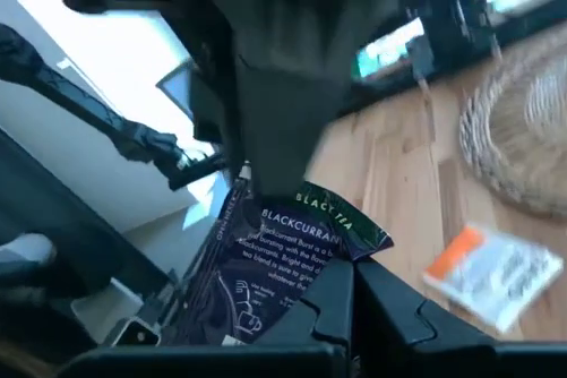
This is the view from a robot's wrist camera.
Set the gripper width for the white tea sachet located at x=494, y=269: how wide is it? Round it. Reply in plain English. The estimated width of the white tea sachet located at x=494, y=269 is 8 centimetres.
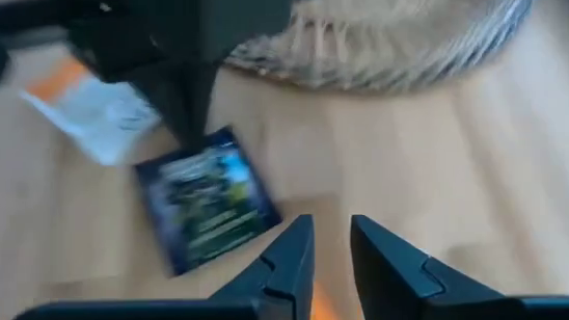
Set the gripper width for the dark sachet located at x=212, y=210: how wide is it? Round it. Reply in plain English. The estimated width of the dark sachet located at x=212, y=210 is 6 centimetres.
